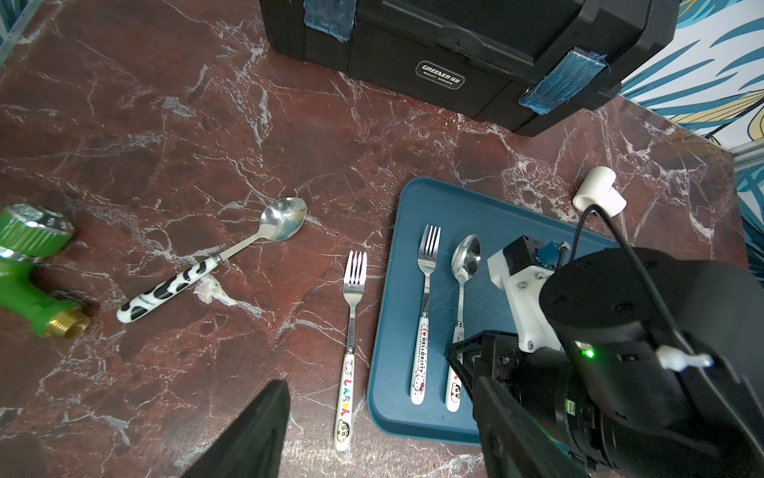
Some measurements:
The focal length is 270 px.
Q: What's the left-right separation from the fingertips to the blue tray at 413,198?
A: Roughly 3.9 centimeters to the right.
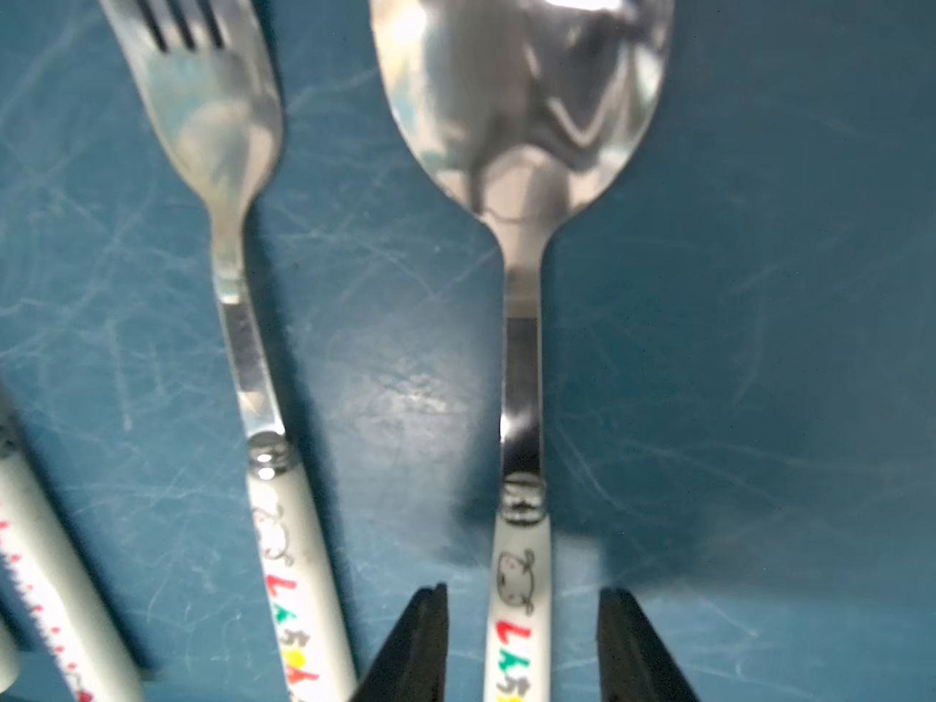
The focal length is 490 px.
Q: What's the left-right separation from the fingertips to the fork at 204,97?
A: Roughly 5.0 centimeters to the left.
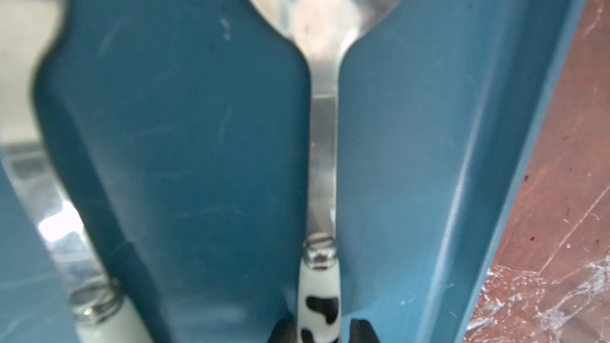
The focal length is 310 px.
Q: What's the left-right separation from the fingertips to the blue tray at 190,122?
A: Roughly 2.5 centimeters to the left.
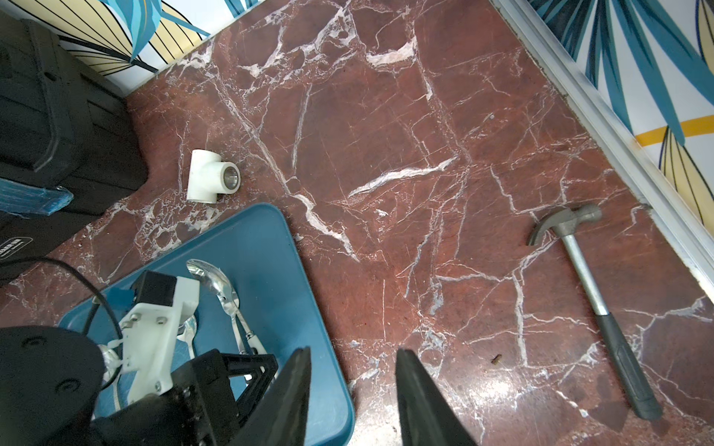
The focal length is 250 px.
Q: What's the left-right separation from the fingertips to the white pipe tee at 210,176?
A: Roughly 17.6 centimeters to the left.
